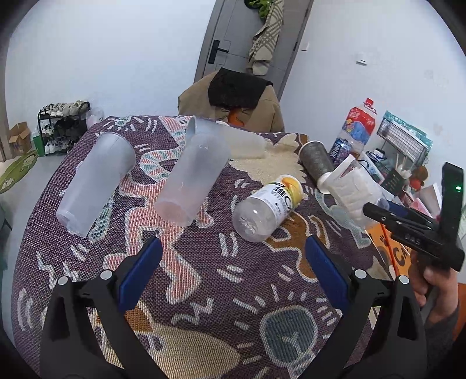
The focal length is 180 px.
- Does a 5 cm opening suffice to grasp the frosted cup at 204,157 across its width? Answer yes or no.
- No
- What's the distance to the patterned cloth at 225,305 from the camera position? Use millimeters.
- It's 174 mm away.
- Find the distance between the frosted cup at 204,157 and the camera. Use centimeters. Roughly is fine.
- It's 28 cm away.
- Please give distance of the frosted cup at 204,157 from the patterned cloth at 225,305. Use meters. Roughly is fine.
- About 0.22 m.
